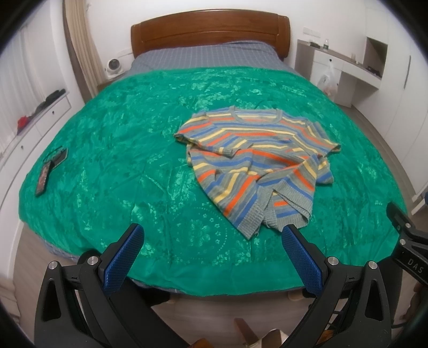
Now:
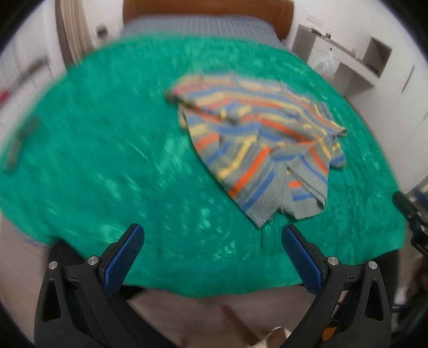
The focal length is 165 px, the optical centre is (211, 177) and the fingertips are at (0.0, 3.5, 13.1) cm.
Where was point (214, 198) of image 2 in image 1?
[213, 218]
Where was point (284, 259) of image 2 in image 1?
[272, 266]
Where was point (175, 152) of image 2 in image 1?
[184, 183]
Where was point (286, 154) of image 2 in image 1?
[272, 179]
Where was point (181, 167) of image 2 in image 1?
[188, 195]
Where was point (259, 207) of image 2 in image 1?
[246, 223]
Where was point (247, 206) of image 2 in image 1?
[237, 222]
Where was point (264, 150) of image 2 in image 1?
[249, 179]
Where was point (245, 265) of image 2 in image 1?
[238, 270]
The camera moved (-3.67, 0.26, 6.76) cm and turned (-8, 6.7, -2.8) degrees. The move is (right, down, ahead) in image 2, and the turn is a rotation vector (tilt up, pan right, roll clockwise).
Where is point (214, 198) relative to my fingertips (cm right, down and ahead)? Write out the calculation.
Same point in image 1: (213, 218)
Lens distortion: small
Corrected for the turn = (213, 218) rotated by (8, -6.7, 2.8) degrees = (192, 194)
Shift in x = 192 − 214 = -22 px
Pixels from centre = 192 − 211 = -19 px
Depth = (focal length × move right − pixels from centre × move ahead) ÷ shift = (165 × (-3.67) − (-19) × 6.76) ÷ (-22) = (-605.55 − (-128.44)) ÷ (-22) = -477.11 ÷ (-22) = 21.7 cm
Right of the camera = (x − centre x) × depth ÷ focal length = (214 − 211) × 21.7 ÷ 165 = 0.4 cm
Down from the camera = (y − centre y) × depth ÷ focal length = (198 − 177) × 21.7 ÷ 165 = 2.8 cm
Offset = (right, down, depth) − fingertips = (0.4, 2.8, 21.7) − (0.0, 3.5, 13.1) = (0.4, -0.7, 8.6) cm
Between the fingers? no
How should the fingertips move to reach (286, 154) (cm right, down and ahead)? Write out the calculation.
Same point in image 1: (272, 179)
Lens distortion: small
Corrected for the turn = (272, 179) rotated by (8, -6.7, 2.8) degrees = (252, 159)
Shift in x = 252 − 286 = -34 px
Pixels from centre = 252 − 211 = 41 px
Depth = (focal length × move right − pixels from centre × move ahead) ÷ shift = (165 × (-3.67) − 41 × 6.76) ÷ (-34) = (-605.55 − 277.16) ÷ (-34) = -882.71 ÷ (-34) = 26.0 cm
Right of the camera ≈ 12.8 cm
Down from the camera ≈ -3.8 cm
Offset = (right, down, depth) − fingertips = (12.8, -3.8, 26.0) − (0.0, 3.5, 13.1) = (12.8, -7.3, 12.9) cm
Between the fingers? no
